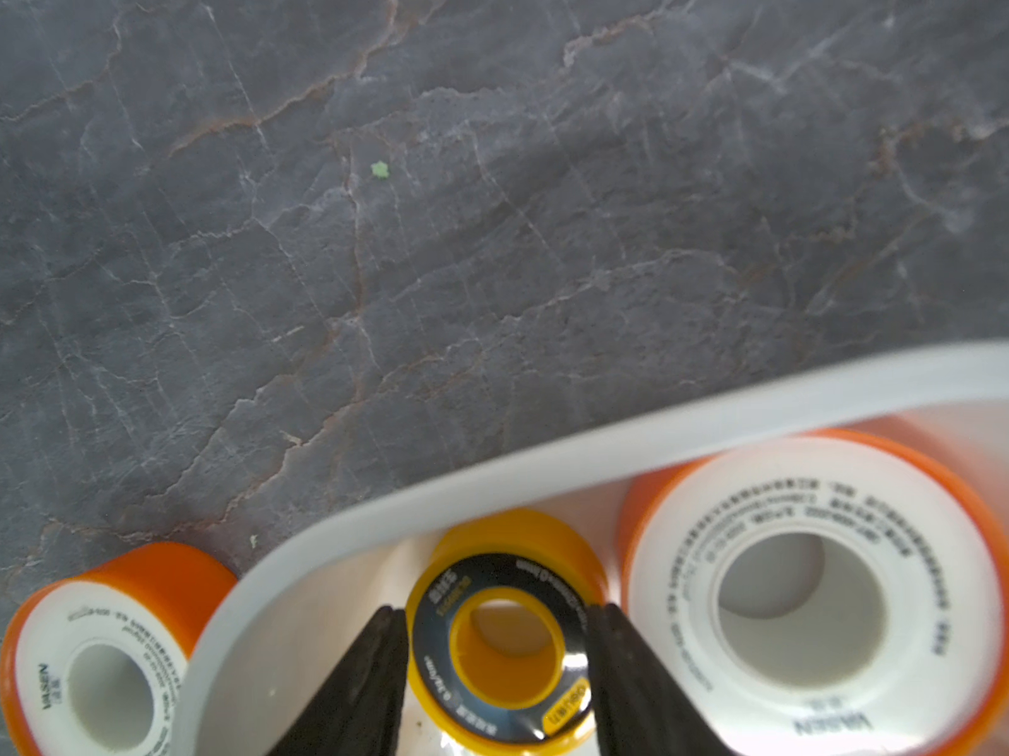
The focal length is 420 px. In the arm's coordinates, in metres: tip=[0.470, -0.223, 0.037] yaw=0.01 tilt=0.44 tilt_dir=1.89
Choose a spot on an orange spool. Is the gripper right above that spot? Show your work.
Orange spool: pixel (104, 663)
Spot straight below the gripper: (502, 597)
Gap right in the image: about -0.130 m
Gap up in the image: about -0.036 m
Image right, in the arm's axes = (cos(yaw), sin(yaw)) = (cos(0.01), sin(0.01)) = (1.000, 0.010)
Image up, in the arm's axes = (-sin(yaw), cos(yaw)) = (-0.010, 1.000)
Move = gap right * image right + gap up * image up = -0.130 * (1.000, 0.010) + (-0.036) * (-0.010, 1.000) = (-0.130, -0.037) m
Target = tip + move = (0.470, -0.223) + (-0.130, -0.037) = (0.340, -0.260) m
Distance to move = sqrt((-0.130)^2 + (-0.037)^2) = 0.135 m
Lined up (within 0.02 m)? 0.135 >= 0.02, so no
